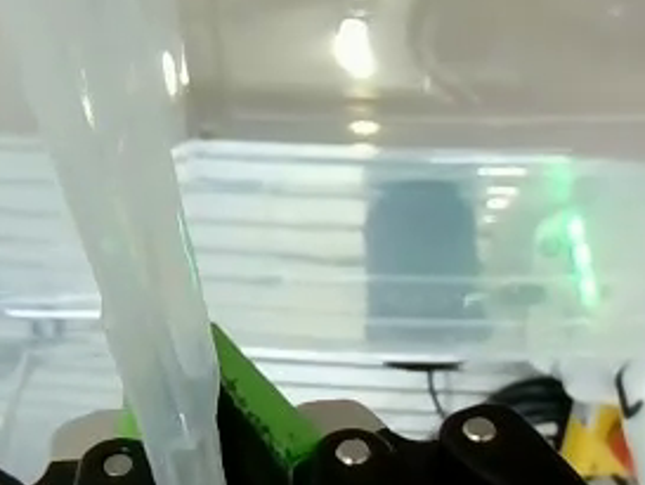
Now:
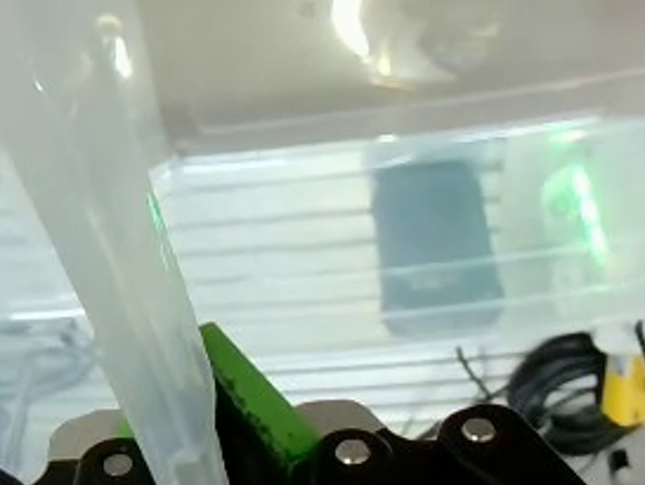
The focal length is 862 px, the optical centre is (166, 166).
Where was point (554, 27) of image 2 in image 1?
[584, 61]
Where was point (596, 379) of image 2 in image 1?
[557, 428]
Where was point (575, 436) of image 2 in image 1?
hidden
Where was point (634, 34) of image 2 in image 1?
out of view
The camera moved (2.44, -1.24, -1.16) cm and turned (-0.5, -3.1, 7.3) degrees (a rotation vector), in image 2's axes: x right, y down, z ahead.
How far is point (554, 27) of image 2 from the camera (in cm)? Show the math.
In image 1: (584, 61)
Lens distortion: too large to triangulate
Estimated depth ≈ 34.2 cm
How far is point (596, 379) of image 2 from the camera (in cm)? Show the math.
In image 1: (557, 428)
Lens distortion: too large to triangulate
Estimated depth ≈ 66.9 cm
